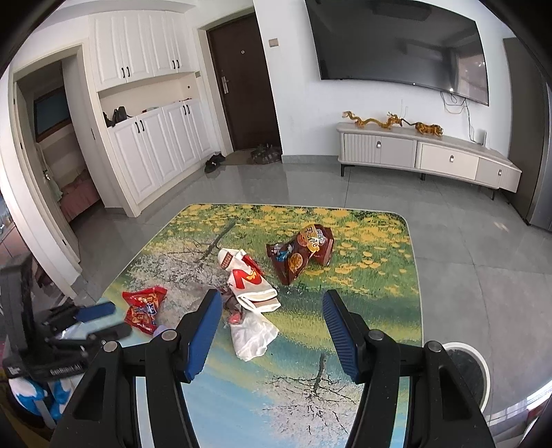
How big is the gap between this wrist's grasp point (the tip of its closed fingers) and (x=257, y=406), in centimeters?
16.4

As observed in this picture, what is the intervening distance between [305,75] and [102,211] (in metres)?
2.958

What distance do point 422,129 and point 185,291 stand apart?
1.866 metres

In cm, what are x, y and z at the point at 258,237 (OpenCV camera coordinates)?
(-2.9, -0.4, 43.0)

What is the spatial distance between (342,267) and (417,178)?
5.658ft

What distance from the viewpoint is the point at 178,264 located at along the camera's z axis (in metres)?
0.405

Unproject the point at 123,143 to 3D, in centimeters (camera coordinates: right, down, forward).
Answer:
(-138.3, -89.2, 145.9)

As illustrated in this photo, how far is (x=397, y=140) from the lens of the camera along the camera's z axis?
1.256 meters

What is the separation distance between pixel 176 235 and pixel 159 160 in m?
1.904

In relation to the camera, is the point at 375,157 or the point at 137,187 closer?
the point at 375,157

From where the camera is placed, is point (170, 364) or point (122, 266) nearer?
point (170, 364)

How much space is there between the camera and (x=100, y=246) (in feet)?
5.050

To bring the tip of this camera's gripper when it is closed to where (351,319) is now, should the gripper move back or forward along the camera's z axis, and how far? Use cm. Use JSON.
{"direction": "back", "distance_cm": 4.3}

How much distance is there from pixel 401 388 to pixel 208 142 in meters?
2.990

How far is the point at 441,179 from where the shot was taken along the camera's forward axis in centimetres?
142.8

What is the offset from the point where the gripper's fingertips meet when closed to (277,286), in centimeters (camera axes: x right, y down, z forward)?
(0.6, 3.6, 19.4)

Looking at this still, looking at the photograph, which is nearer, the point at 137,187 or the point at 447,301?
the point at 447,301

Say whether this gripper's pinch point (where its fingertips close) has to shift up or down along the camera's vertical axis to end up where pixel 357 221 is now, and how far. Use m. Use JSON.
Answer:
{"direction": "up", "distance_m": 0.076}

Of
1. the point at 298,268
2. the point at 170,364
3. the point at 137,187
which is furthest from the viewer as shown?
the point at 137,187

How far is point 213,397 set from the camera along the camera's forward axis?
0.649 ft

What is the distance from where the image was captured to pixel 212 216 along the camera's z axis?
0.537m

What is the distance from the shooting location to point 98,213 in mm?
2225

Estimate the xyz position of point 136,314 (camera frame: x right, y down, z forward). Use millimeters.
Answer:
(-235, 128, 296)

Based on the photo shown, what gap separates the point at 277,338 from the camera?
0.255 meters

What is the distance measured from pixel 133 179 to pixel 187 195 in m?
0.593

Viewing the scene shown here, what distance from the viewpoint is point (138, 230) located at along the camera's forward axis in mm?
1590

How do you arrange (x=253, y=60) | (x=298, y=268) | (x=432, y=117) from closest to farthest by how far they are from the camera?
(x=298, y=268) < (x=432, y=117) < (x=253, y=60)
